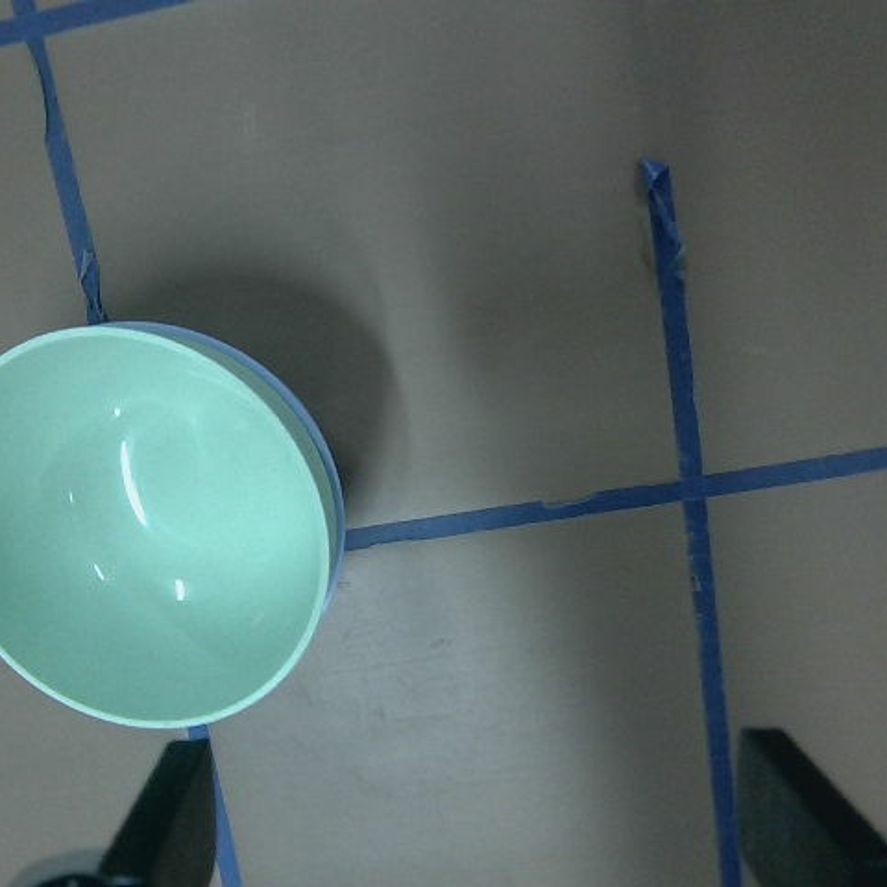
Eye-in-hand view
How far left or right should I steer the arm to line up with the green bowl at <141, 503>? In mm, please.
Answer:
left: 132
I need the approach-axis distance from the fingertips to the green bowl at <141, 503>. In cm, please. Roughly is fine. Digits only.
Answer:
23
